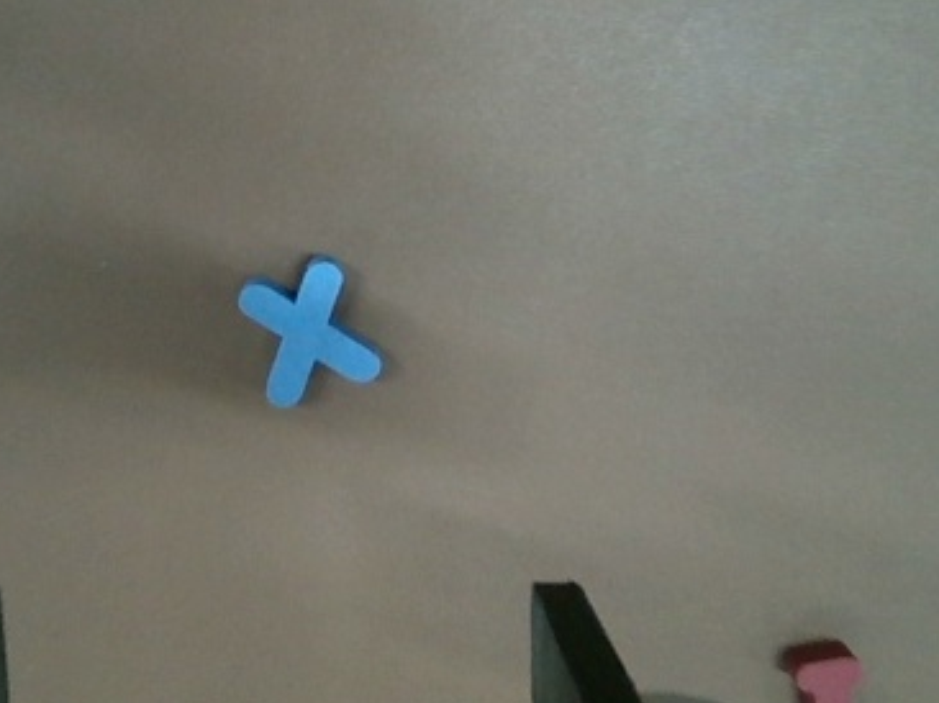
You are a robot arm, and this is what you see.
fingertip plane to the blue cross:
3.3 inches
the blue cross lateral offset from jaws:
right by 0.3 inches
